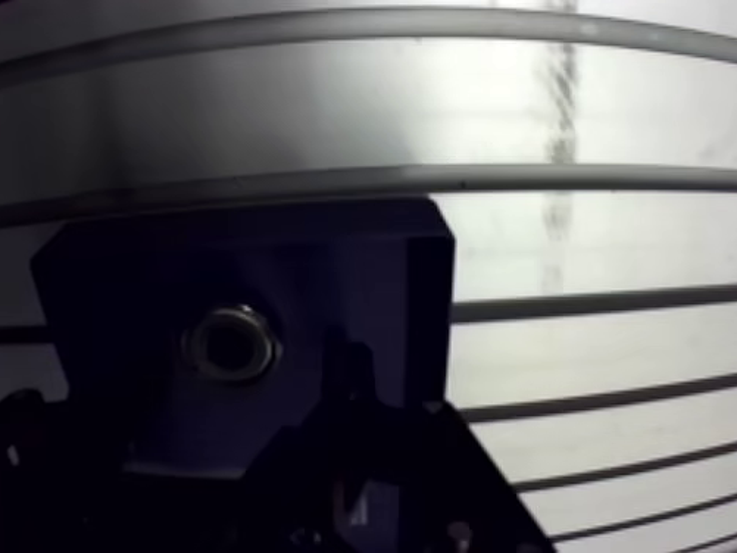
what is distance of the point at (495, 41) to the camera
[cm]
15.7cm
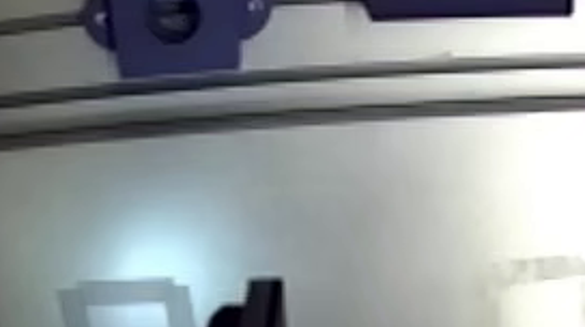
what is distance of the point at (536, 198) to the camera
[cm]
53.8cm
